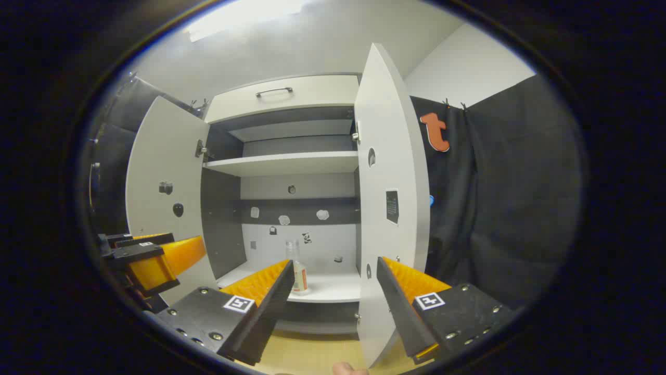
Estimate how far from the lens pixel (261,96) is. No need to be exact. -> Around 41 cm.
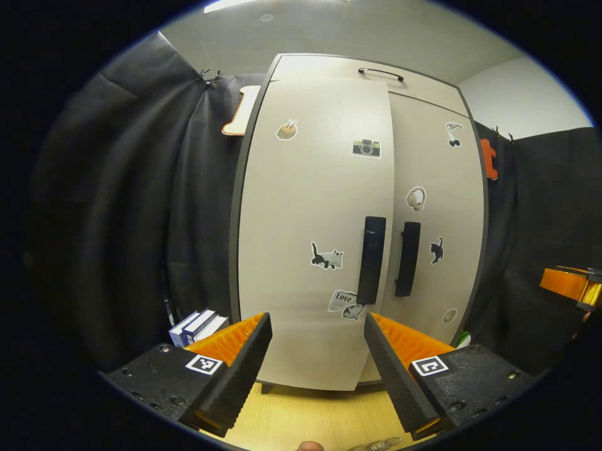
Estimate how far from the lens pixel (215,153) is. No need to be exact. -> Around 35 cm.
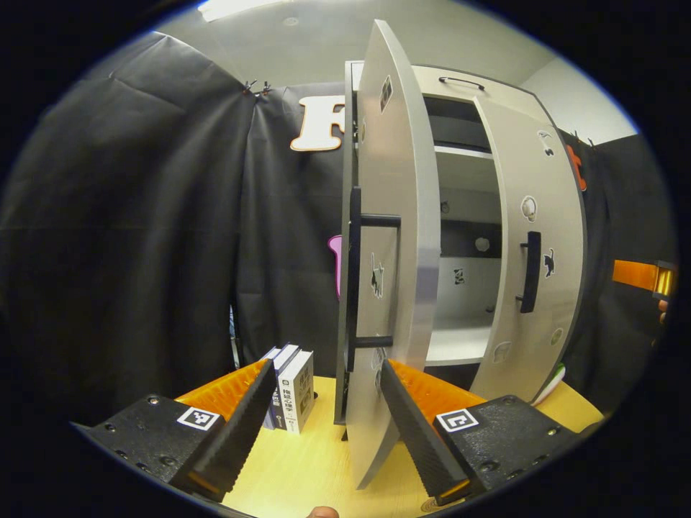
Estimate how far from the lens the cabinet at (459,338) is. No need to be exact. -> Around 47 cm.
